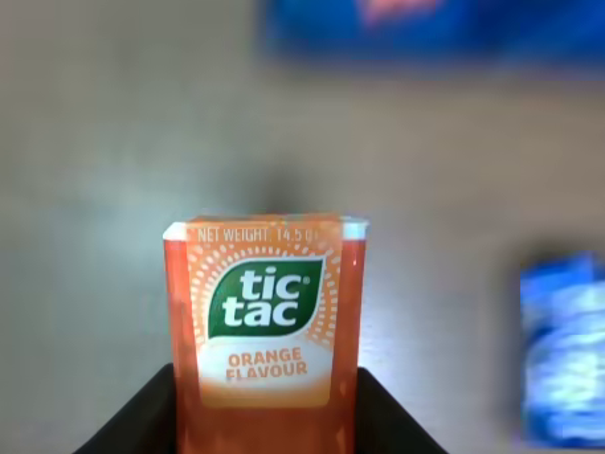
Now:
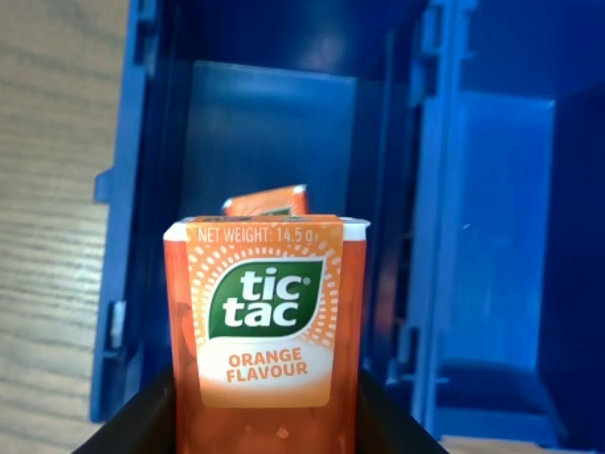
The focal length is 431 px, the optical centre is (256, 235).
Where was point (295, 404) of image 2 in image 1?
moved
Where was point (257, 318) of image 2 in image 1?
moved
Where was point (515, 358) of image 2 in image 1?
out of view
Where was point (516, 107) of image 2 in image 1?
out of view
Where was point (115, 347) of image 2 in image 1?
out of view
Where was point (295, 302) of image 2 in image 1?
moved
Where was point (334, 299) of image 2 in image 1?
moved
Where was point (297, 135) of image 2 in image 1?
out of view
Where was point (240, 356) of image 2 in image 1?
moved
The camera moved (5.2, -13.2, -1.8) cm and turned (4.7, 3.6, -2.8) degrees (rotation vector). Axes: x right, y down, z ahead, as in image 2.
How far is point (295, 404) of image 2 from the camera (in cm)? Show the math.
In image 1: it moved, so can't triangulate
Depth by eye ≈ 7.9 cm
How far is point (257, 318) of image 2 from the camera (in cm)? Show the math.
In image 1: it moved, so can't triangulate
Depth by eye ≈ 7.7 cm
